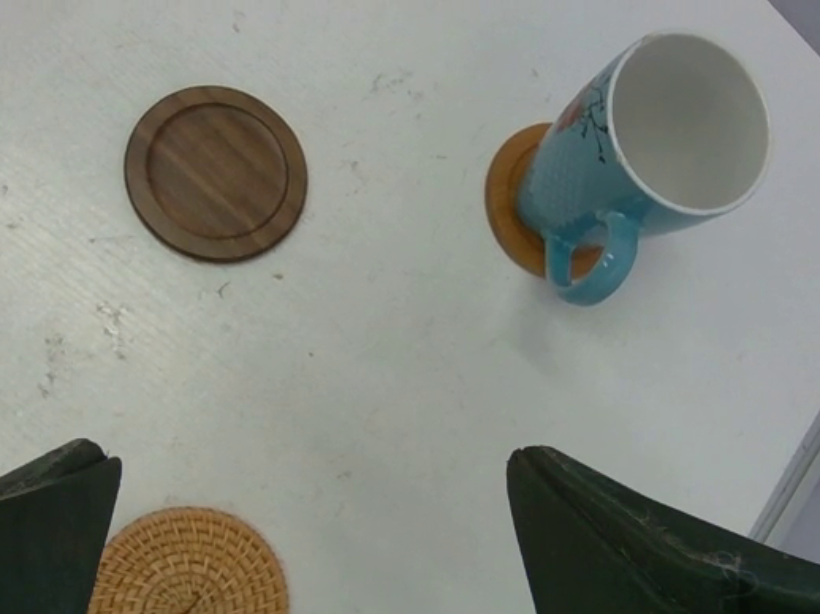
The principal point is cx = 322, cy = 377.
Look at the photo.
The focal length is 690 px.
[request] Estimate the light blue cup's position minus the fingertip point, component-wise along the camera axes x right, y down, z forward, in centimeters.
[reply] (17.0, -13.0, 19.6)
